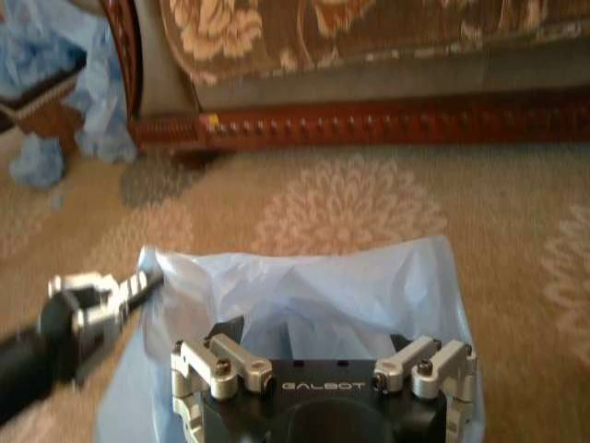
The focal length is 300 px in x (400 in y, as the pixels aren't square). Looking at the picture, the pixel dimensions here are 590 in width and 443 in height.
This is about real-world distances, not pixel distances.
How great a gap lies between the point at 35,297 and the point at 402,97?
3.302ft

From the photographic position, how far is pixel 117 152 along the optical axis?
1068mm

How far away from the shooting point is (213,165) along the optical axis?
3.174ft

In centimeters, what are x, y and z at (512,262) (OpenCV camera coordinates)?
(41.2, 5.1, 56.9)

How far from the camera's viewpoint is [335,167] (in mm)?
830

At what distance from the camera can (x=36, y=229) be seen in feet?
3.167

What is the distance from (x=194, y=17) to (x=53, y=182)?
0.873 metres

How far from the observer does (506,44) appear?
0.472 metres

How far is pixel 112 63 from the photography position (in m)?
1.038

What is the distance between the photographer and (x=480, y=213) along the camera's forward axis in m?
0.644

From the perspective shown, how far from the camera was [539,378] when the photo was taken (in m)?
0.459

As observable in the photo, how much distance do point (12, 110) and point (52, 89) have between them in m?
0.133

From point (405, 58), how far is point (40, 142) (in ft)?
4.042

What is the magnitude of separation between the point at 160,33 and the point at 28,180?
0.757 metres

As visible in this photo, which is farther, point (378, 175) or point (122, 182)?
point (122, 182)

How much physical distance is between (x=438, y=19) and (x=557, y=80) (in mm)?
281

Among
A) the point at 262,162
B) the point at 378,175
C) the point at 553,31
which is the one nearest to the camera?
the point at 553,31

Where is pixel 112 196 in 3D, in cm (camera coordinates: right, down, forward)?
(-61.7, -7.8, 99.3)

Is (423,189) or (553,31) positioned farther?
(423,189)

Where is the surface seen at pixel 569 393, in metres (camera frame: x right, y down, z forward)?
(0.404, 0.185, 0.442)

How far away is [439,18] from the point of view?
474 mm

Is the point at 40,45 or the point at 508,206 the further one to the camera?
the point at 40,45

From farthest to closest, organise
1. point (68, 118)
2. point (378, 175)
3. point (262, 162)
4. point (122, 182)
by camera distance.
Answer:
1. point (68, 118)
2. point (122, 182)
3. point (262, 162)
4. point (378, 175)
